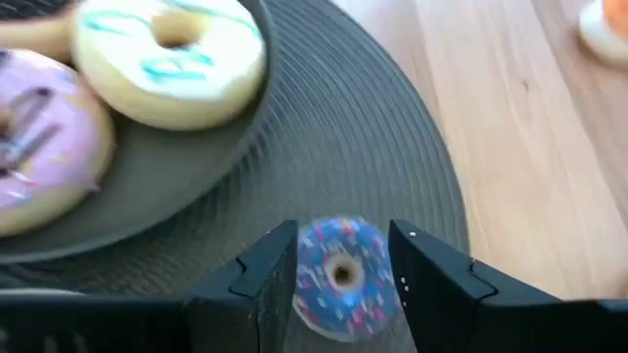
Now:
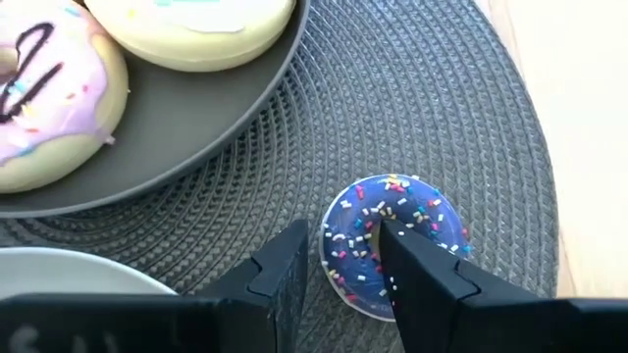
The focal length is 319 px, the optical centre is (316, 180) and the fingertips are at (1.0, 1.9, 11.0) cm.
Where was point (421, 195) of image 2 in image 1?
[368, 236]
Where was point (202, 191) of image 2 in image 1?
[180, 234]
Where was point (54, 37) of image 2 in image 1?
[50, 101]
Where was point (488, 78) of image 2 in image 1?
[417, 136]
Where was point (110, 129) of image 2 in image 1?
[97, 179]
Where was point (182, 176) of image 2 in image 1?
[163, 222]
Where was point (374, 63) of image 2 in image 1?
[328, 123]
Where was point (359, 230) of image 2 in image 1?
[319, 265]
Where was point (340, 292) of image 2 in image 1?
[304, 317]
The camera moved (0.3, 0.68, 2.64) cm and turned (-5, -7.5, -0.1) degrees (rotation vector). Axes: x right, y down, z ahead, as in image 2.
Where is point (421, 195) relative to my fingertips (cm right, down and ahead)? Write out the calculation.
In image 1: (368, 236)
Lens distortion: small
Corrected for the turn = (368, 236) rotated by (5, 7.5, 0.1) degrees = (411, 209)
Disparity in y = 209 - 195 = 14 px
Pixels from centre = 209 - 180 = 29 px
Depth = (focal length * move down - pixels from centre * move ahead) / disparity = (319 * 0.68 - 29 * 2.64) / 14 = (216.92 - 76.56) / 14 = 140.36 / 14 = 10.0 cm
Right of the camera = (x - centre x) * depth / focal length = (421 - 316) * 10.0 / 319 = 3.3 cm
Down from the camera = (y - centre y) * depth / focal length = (195 - 180) * 10.0 / 319 = 0.5 cm
From the fingertips = (right, down, depth) - fingertips = (3.3, 0.5, 10.0) - (1.0, 1.9, 11.0) = (2.3, -1.4, -1.0) cm
Between the fingers? maybe
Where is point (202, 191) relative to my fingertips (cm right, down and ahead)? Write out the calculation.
In image 1: (180, 234)
Lens distortion: small
Corrected for the turn = (180, 234) rotated by (5, 7.5, 0.1) degrees = (228, 204)
Disparity in x = 228 - 202 = 26 px
Pixels from centre = 228 - 316 = -88 px
Depth = (focal length * move right - pixels from centre * move ahead) / disparity = (319 * 0.3 - (-88) * 2.64) / 26 = (95.7 - (-232.32)) / 26 = 328.02 / 26 = 12.6 cm
Right of the camera = (x - centre x) * depth / focal length = (202 - 316) * 12.6 / 319 = -4.5 cm
Down from the camera = (y - centre y) * depth / focal length = (191 - 180) * 12.6 / 319 = 0.4 cm
From the fingertips = (right, down, depth) - fingertips = (-4.5, 0.4, 12.6) - (1.0, 1.9, 11.0) = (-5.5, -1.5, 1.6) cm
Between the fingers? no
